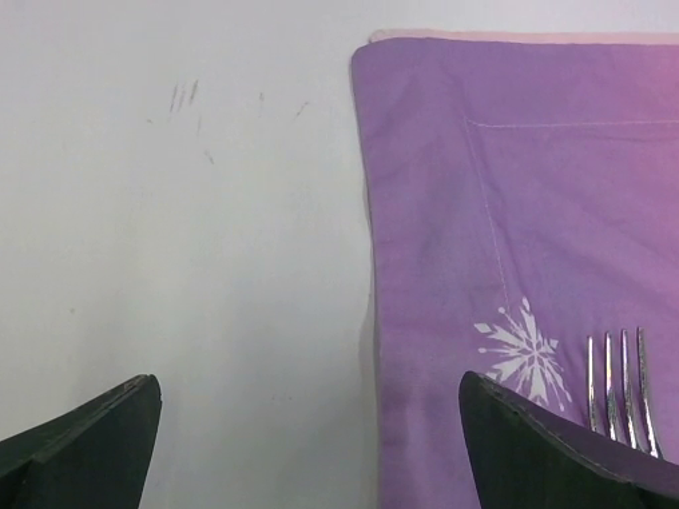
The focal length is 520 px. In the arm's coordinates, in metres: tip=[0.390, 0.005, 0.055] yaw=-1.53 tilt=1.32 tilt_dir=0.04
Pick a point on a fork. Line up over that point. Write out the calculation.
Fork: pixel (639, 433)
Going straight down, the gripper lands at: (305, 424)
Gap right in the picture ≈ 0.117 m
Gap up in the picture ≈ -0.004 m
Picture right, in the arm's axes = (cos(yaw), sin(yaw)) = (cos(-1.53), sin(-1.53)) = (0.041, -0.999)
Picture up, in the arm's axes = (-sin(yaw), cos(yaw)) = (0.999, 0.041)
Move = gap right × picture right + gap up × picture up = 0.117 × (0.041, -0.999) + (-0.004) × (0.999, 0.041) = (0.001, -0.117) m
Target = tip + move = (0.390, 0.005) + (0.001, -0.117) = (0.391, -0.112) m
Length of the move = √(0.001² + (-0.117)²) = 0.117 m
Lined up before the move (within 0.02 m)? 0.117 ≥ 0.02, so no
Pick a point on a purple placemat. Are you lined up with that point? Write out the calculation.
Purple placemat: pixel (547, 177)
Going straight down, the gripper lands at: (305, 424)
Gap right in the picture ≈ 0.107 m
Gap up in the picture ≈ 0.110 m
Picture right, in the arm's axes = (cos(yaw), sin(yaw)) = (cos(-1.53), sin(-1.53)) = (0.041, -0.999)
Picture up, in the arm's axes = (-sin(yaw), cos(yaw)) = (0.999, 0.041)
Move = gap right × picture right + gap up × picture up = 0.107 × (0.041, -0.999) + 0.110 × (0.999, 0.041) = (0.114, -0.102) m
Target = tip + move = (0.390, 0.005) + (0.114, -0.102) = (0.504, -0.097) m
Length of the move = √(0.114² + (-0.102)²) = 0.153 m
Lined up (within 0.02 m)? 0.153 ≥ 0.02, so no
